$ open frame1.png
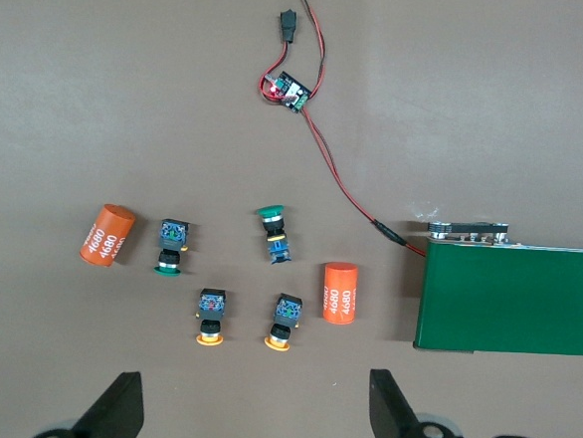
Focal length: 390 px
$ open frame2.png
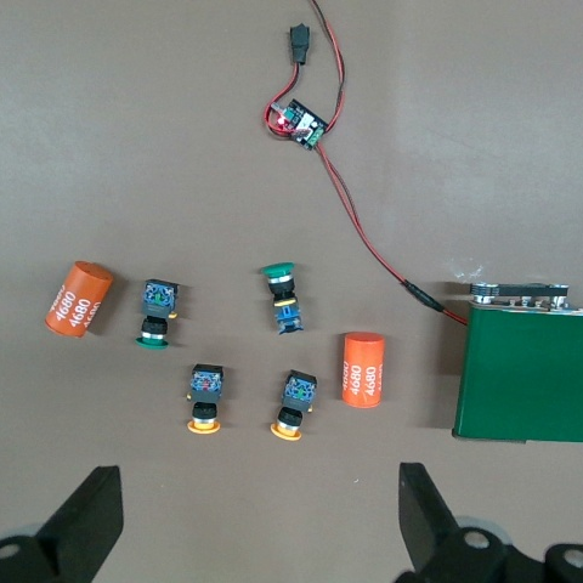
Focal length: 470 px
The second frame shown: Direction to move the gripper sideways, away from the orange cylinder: right.
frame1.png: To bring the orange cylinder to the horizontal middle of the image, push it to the right.
